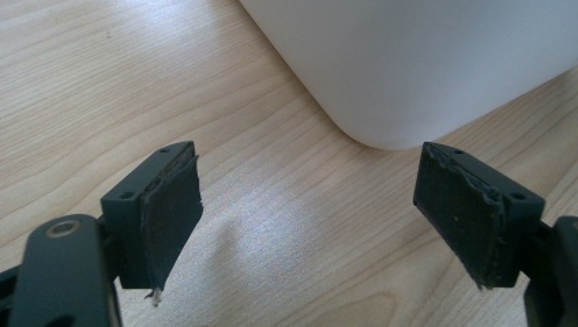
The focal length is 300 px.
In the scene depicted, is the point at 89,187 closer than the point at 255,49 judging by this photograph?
Yes

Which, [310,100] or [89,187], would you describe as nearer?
[89,187]

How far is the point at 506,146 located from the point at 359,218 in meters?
0.092

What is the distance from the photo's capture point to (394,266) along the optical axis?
128 millimetres

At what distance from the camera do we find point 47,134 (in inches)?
5.99

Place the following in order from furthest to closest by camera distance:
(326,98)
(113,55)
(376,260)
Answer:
(113,55), (326,98), (376,260)

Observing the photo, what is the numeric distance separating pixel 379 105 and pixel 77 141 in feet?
0.496

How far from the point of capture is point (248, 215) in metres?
0.137

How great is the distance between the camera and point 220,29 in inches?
7.53

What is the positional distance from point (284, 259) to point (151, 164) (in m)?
0.071

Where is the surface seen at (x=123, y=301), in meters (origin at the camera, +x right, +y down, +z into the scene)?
(-0.066, 0.055, 0.117)

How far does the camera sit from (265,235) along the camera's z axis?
133 mm

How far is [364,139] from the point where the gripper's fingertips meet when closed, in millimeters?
51

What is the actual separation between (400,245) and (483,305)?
0.128 feet

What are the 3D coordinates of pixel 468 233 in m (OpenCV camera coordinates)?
(0.050, 0.020, 0.083)

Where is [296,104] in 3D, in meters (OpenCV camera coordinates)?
(0.004, -0.033, 0.166)

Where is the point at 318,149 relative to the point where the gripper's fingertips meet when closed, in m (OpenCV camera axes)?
(0.010, -0.003, 0.046)

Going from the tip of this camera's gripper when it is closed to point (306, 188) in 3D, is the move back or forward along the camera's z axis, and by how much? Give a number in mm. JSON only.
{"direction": "forward", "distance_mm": 36}

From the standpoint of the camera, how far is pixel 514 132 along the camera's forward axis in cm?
16.1

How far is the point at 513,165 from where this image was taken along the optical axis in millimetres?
151

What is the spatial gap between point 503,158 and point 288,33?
13.1 cm

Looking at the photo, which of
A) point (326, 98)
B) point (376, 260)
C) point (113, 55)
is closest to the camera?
point (376, 260)

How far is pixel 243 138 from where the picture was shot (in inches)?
6.11

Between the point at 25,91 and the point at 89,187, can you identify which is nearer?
the point at 89,187

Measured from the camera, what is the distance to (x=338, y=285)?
0.408 feet

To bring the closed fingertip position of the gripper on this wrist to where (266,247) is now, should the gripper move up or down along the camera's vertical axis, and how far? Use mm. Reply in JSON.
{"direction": "down", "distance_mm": 42}

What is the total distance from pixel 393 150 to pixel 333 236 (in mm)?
57
